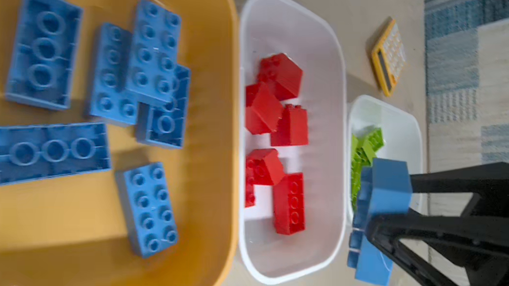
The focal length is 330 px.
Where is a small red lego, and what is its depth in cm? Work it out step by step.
Location: (287, 191)
Edge pixels: (287, 175), (290, 234)
Size in the image = √((290 - 287)² + (234 - 175)²) = 59 px
True size ≈ 6.8 cm
Distance from the camera = focal length × true size / size in the image = 330 × 6.8 / 59 = 38.0 cm
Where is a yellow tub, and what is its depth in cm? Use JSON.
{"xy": [50, 274], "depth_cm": 22.0}
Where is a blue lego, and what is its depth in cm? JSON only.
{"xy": [40, 79], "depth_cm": 20.4}
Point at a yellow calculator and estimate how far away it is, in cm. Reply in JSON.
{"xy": [388, 54], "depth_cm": 58.7}
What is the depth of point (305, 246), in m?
0.372
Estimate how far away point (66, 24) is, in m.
0.214
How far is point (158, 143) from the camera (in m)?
0.255
